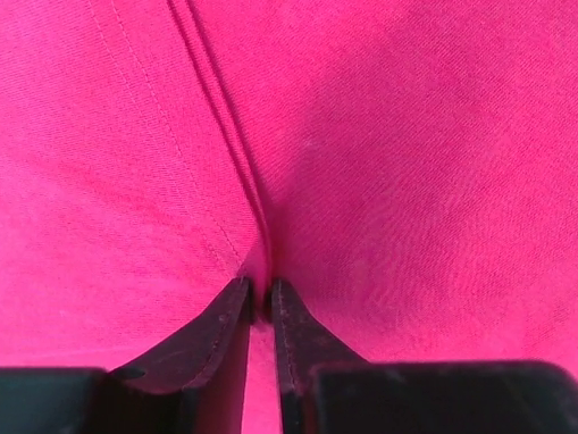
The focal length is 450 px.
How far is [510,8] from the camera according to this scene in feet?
0.35

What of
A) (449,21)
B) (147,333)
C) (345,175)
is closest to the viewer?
(449,21)

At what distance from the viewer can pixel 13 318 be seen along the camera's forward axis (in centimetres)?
18.1

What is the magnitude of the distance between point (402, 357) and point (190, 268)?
0.260ft

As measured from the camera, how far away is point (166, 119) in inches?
5.17

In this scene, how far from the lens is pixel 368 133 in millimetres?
123

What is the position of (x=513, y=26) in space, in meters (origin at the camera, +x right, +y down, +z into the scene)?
(0.053, -0.045, 0.107)

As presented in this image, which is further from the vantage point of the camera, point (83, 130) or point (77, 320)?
point (77, 320)

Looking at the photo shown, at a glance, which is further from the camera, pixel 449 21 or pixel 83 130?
pixel 83 130

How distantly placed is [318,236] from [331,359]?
6.1cm

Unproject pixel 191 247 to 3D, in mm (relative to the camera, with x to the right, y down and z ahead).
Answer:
(-33, 10, 148)

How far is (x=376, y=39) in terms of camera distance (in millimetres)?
113

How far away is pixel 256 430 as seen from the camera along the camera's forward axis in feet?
0.59

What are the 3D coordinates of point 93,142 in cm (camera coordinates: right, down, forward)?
(-6.1, -2.3, 13.9)

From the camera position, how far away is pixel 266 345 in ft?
0.52

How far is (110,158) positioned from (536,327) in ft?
0.47

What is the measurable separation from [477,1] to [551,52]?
0.02 m

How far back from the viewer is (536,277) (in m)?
0.13

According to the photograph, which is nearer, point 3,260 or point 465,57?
point 465,57

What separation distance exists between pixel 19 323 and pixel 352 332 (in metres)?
0.14

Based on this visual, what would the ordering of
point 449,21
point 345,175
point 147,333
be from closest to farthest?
point 449,21 → point 345,175 → point 147,333

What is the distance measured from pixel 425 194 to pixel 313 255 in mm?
39

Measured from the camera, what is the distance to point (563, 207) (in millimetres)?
122
